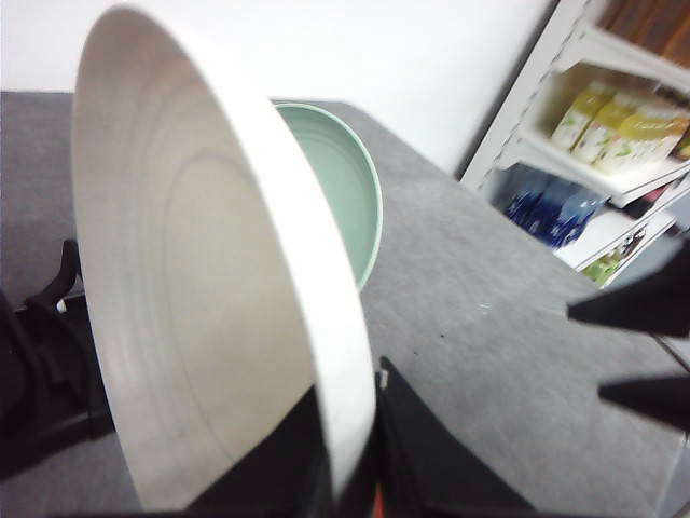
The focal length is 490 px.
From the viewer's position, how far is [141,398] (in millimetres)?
217

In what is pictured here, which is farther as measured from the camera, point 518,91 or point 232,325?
point 518,91

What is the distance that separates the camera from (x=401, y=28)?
100.1cm

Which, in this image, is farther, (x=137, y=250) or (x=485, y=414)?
(x=485, y=414)

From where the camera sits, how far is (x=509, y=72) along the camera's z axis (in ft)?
4.638

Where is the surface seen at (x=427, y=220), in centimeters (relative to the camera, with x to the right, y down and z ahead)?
(10.6, -5.8, 75.5)

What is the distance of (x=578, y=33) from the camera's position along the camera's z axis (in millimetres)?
1335

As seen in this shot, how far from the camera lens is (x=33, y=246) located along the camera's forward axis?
42.5 cm

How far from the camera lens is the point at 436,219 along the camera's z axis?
771 mm

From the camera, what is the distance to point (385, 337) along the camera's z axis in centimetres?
50.5

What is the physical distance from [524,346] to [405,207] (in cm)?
28.4

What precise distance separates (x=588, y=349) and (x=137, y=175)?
605mm

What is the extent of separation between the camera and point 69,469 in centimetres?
29.7

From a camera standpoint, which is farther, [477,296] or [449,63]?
[449,63]

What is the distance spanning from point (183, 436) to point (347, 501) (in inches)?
5.24

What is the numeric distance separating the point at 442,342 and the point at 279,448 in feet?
1.531

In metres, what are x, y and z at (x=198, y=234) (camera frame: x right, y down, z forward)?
(-0.058, -0.009, 0.178)

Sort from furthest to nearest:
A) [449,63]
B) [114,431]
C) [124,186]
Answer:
[449,63] > [114,431] > [124,186]

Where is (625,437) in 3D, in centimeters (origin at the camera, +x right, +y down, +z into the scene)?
(28.4, 19.1, 52.5)

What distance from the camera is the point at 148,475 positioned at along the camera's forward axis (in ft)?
0.664

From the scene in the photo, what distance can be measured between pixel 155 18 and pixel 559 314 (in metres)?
0.665

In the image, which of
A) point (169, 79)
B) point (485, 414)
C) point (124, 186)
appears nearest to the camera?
point (169, 79)

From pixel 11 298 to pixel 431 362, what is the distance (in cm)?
37.0
